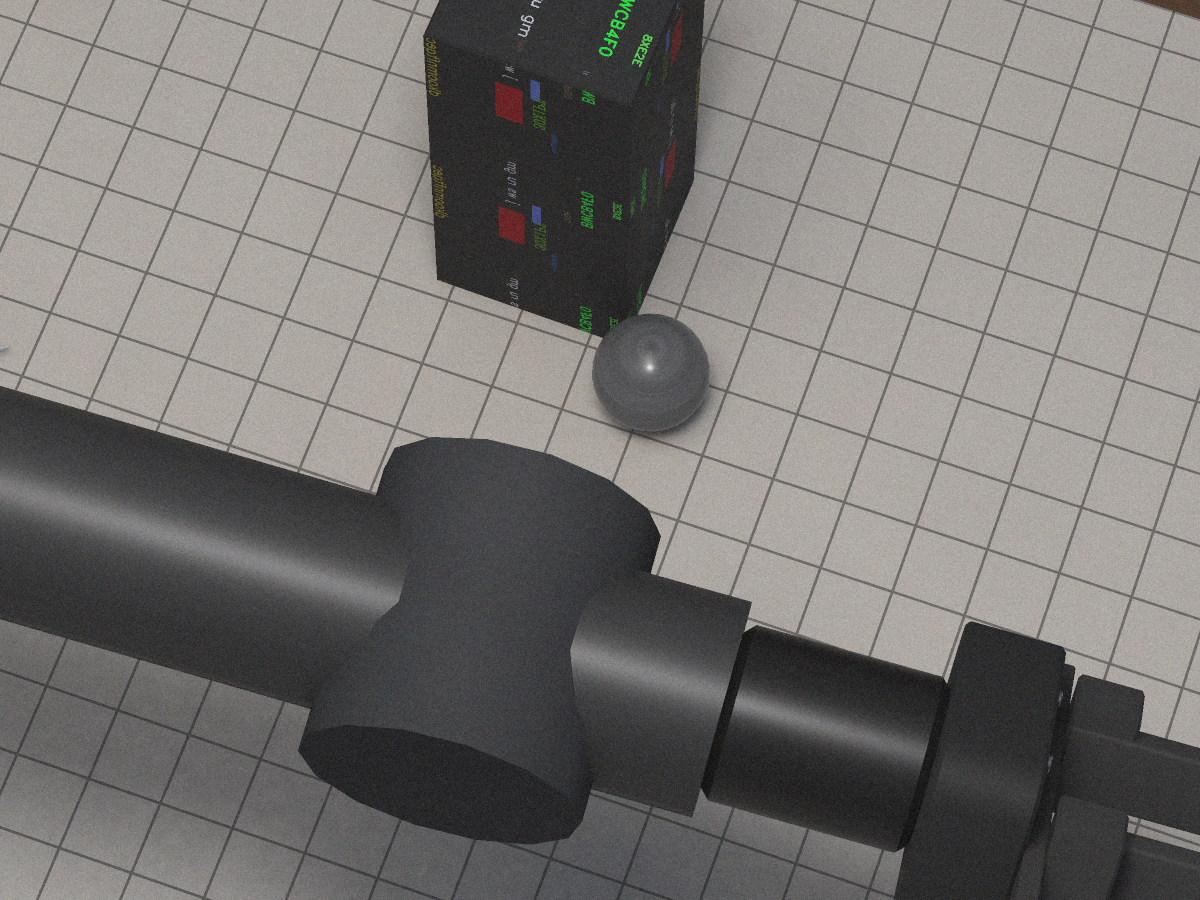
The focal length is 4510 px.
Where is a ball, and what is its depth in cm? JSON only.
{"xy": [650, 372], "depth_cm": 150.1}
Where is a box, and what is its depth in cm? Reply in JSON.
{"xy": [561, 148], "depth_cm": 142.8}
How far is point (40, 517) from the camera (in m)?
1.227
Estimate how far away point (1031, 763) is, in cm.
121.4
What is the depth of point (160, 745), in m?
1.488
